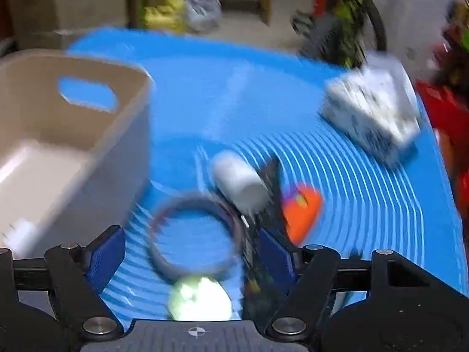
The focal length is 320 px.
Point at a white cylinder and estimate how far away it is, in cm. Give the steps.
Pixel: (239, 181)
Edges: (224, 197), (253, 167)
Apparent span = √((253 − 224)² + (197 − 167)²) = 42 px
Real span ≈ 3.8 cm
Depth = focal length × real span / apparent span = 320 × 3.8 / 42 = 29.0 cm
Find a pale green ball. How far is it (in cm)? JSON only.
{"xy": [199, 299], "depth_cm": 23.6}
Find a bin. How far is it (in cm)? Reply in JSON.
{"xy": [112, 80], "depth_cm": 31.2}
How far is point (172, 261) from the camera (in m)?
0.281
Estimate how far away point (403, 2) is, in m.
1.100
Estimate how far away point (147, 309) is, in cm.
24.7
